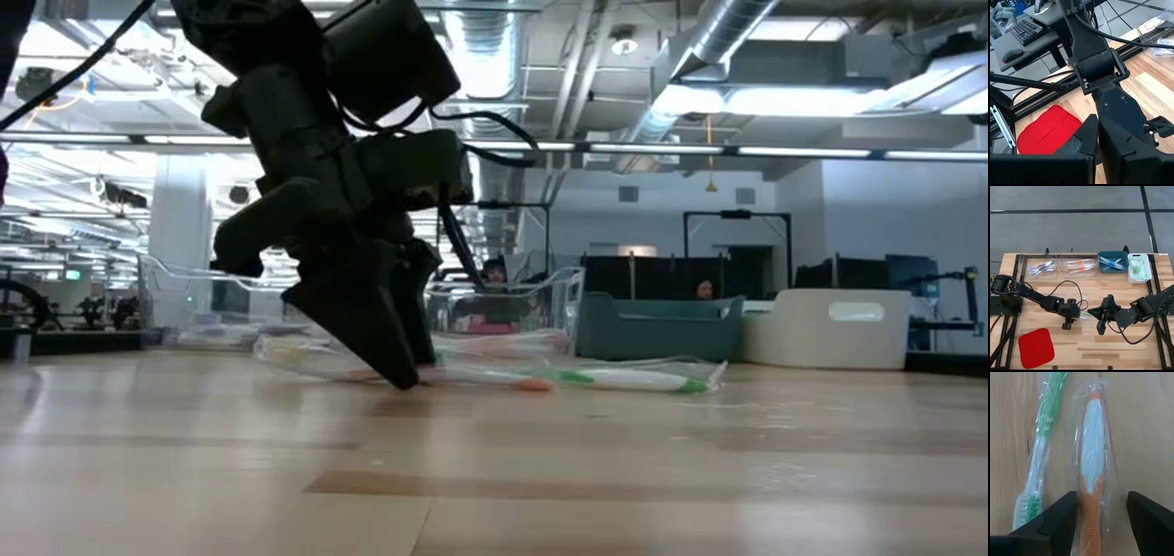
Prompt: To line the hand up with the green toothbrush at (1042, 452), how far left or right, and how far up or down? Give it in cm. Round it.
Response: You'd go 4 centimetres to the left and 2 centimetres up.

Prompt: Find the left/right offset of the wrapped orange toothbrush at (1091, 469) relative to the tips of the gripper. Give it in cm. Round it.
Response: 1 centimetre to the left to line up with the wrapped orange toothbrush at (1091, 469).

